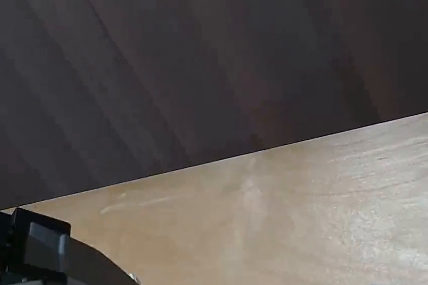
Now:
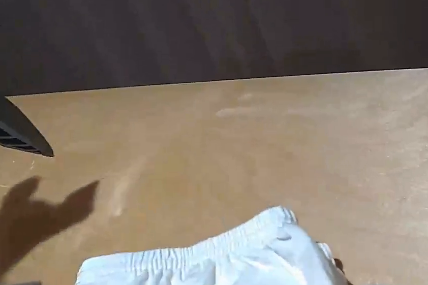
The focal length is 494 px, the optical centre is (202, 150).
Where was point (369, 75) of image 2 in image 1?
[198, 167]
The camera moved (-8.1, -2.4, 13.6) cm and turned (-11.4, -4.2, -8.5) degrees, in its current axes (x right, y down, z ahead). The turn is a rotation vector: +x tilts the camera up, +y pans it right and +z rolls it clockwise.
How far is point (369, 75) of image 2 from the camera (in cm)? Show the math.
Match in image 1: (198, 167)
Lens distortion: small
With the camera's turn undone = (198, 167) rotated by (11.4, 4.2, 8.5) degrees = (239, 70)
Parallax in x = 239 - 369 = -130 px
Pixels from centre = 239 - 202 = 37 px
Depth = (focal length × move right - pixels from centre × move ahead) / parallax = (494 × (-8.1) - 37 × 13.6) / (-130) = (-4001.4 - 503.2) / (-130) = -4504.6 / (-130) = 34.7 cm
